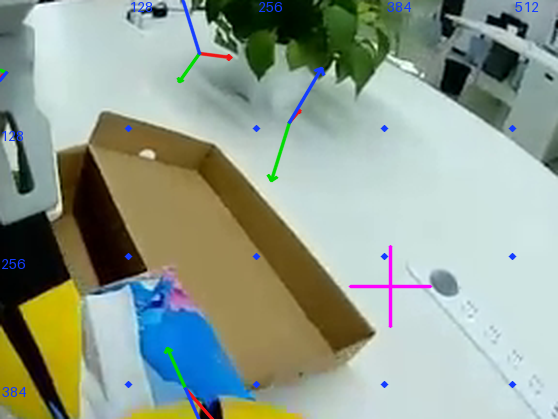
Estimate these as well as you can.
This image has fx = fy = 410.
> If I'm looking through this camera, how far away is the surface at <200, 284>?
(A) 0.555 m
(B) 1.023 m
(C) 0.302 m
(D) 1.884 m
(C) 0.302 m
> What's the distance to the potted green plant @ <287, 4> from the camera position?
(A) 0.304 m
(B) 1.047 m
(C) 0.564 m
(C) 0.564 m
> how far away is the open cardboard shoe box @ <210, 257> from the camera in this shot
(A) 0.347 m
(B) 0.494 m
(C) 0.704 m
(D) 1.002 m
(A) 0.347 m
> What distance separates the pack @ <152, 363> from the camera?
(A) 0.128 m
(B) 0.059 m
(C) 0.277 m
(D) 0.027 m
(A) 0.128 m
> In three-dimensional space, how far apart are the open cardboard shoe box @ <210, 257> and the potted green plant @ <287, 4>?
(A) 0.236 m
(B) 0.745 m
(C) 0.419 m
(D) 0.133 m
(C) 0.419 m
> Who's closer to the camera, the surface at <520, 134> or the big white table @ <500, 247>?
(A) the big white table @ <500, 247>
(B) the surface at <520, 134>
(A) the big white table @ <500, 247>
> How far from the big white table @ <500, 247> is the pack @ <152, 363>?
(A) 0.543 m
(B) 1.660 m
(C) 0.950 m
(A) 0.543 m
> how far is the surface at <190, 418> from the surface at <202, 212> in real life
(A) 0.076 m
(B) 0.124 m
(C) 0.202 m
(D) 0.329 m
(D) 0.329 m
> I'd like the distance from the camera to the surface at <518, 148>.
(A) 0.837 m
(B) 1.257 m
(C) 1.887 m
(A) 0.837 m
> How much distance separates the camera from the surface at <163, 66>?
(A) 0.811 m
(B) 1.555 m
(A) 0.811 m
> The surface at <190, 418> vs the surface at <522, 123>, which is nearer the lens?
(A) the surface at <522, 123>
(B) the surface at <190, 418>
(B) the surface at <190, 418>
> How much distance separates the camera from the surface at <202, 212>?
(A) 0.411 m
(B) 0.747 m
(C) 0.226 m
(A) 0.411 m
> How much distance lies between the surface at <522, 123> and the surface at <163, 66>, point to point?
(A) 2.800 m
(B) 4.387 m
(A) 2.800 m
